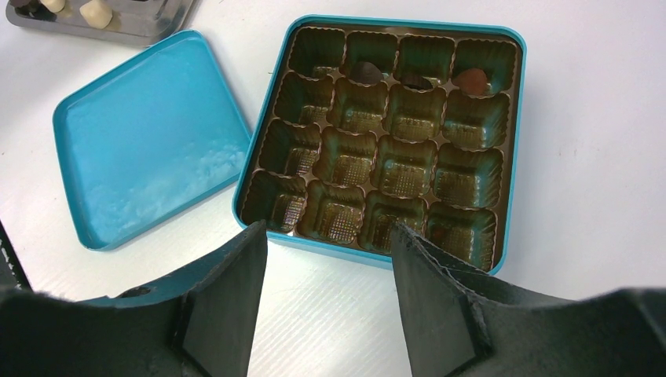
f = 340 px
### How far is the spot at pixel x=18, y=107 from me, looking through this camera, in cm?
38.6 centimetres

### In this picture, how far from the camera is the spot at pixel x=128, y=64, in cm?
36.5 centimetres

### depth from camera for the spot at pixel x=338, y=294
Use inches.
10.5 inches

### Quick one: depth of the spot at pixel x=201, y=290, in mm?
77 millimetres

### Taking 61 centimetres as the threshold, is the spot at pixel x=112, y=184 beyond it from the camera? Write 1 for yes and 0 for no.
0

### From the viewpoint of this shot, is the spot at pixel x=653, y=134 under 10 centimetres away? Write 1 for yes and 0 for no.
0

